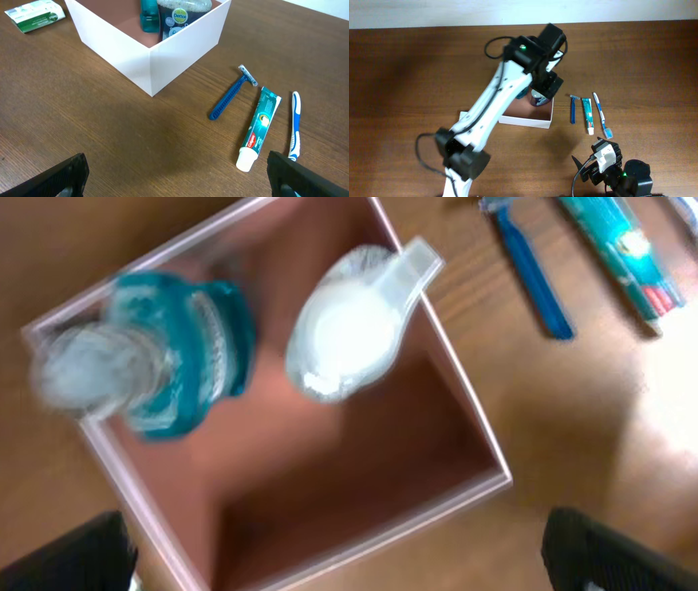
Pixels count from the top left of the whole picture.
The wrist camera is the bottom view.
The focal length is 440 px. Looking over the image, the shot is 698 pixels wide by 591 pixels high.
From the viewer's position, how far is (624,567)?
7.2cm

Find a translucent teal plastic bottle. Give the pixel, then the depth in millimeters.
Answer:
[169,358], 178 millimeters

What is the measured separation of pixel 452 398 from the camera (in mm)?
321

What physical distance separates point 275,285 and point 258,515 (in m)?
0.177

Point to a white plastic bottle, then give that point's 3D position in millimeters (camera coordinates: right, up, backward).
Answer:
(342, 337), at (-2, 20, -150)

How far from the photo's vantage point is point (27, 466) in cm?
34.1

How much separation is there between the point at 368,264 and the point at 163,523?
20.0 cm

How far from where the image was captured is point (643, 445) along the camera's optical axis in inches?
12.95

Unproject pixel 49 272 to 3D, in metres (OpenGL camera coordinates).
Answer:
(-0.221, 0.089, -0.312)

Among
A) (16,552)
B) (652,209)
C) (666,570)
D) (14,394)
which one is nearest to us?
(666,570)

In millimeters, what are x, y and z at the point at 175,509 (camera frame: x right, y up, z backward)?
(-112, -74, -281)

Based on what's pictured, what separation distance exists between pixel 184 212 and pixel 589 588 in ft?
1.049

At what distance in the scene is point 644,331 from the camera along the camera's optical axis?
0.313 meters

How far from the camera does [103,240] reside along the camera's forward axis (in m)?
0.308

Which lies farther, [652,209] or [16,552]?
[16,552]

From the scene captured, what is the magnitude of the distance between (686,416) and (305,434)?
285 mm

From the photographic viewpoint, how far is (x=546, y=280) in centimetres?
30.1

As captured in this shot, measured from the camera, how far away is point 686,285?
12.05 inches
